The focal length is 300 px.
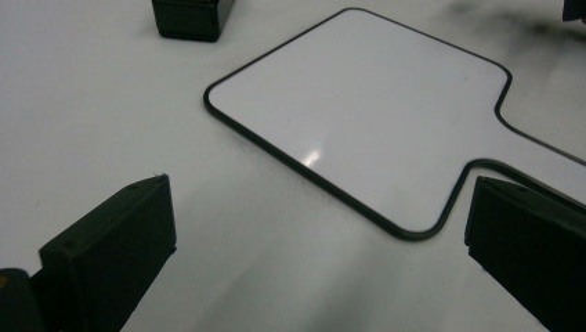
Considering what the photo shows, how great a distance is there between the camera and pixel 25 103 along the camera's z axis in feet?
0.597

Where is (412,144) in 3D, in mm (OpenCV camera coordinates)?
(73, -13, 184)

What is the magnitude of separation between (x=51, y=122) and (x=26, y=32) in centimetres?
11.3

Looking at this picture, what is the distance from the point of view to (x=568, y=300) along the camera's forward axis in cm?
6.1

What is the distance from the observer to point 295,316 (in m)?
0.122

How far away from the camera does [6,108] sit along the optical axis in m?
0.178

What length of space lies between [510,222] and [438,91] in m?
0.173

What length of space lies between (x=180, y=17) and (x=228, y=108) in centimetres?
9.5

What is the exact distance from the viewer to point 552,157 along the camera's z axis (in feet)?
0.615

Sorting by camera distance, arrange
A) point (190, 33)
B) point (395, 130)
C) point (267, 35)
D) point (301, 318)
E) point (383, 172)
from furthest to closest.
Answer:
point (267, 35), point (190, 33), point (395, 130), point (383, 172), point (301, 318)

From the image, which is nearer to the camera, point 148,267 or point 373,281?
point 148,267

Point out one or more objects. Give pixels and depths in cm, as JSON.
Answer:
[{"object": "board", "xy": [360, 116], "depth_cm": 19.6}, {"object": "box", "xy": [188, 18], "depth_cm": 22.6}]

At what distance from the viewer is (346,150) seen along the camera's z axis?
0.177 m

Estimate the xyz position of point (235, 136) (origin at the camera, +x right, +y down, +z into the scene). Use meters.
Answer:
(-0.034, -0.018, 0.179)

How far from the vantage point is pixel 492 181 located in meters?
0.082

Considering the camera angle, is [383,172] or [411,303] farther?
[383,172]

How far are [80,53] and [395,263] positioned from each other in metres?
0.254

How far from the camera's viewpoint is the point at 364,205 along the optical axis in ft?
0.503
